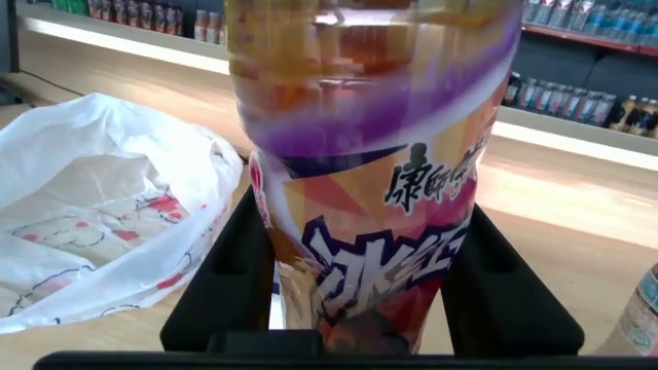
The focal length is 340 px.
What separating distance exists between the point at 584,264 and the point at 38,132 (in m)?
0.776

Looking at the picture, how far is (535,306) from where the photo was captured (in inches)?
2.73

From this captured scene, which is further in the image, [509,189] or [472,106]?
[509,189]

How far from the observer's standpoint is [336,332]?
0.094 m

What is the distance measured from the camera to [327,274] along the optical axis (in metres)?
0.082

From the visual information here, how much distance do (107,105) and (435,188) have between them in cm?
51.0

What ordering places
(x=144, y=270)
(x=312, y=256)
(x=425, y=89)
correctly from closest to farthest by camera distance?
1. (x=425, y=89)
2. (x=312, y=256)
3. (x=144, y=270)

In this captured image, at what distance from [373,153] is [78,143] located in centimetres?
53.4

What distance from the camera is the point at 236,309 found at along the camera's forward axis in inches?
2.78

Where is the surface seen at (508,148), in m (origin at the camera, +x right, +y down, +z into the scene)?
(0.309, -0.064, 0.558)

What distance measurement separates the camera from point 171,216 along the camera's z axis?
448 millimetres

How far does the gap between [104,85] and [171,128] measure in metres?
0.308

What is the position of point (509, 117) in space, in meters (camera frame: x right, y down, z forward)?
(0.271, -0.100, 0.486)

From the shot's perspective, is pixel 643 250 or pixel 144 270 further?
pixel 643 250

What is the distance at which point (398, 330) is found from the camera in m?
0.094

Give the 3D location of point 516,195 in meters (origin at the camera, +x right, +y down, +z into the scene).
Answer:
(0.345, 0.017, 0.596)

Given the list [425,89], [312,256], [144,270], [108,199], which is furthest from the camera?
[108,199]

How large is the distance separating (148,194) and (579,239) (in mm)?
701

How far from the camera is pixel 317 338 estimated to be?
6.2cm

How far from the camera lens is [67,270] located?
336 mm

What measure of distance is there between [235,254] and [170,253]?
292 millimetres

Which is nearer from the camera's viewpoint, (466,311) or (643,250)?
(466,311)

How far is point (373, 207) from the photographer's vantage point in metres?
0.070
